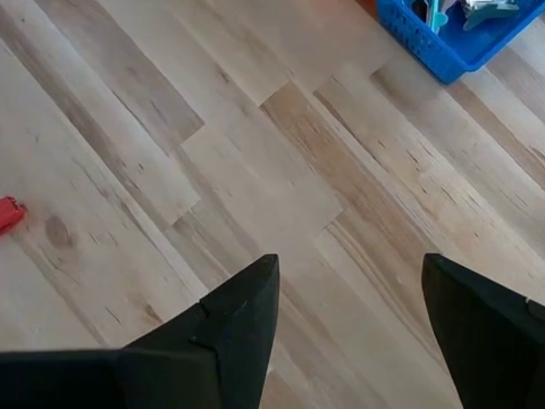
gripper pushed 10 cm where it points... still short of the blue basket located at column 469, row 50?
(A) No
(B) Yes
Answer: (B)
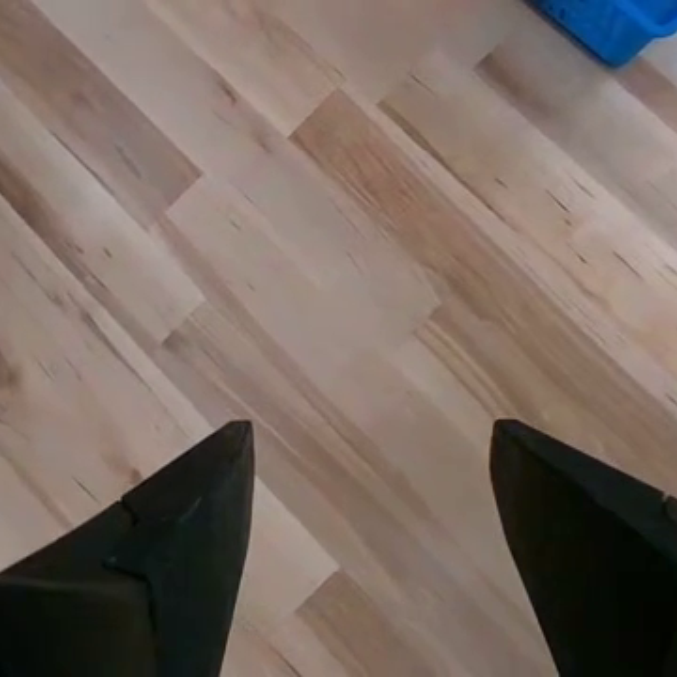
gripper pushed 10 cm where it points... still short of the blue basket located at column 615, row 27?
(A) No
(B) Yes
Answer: (B)
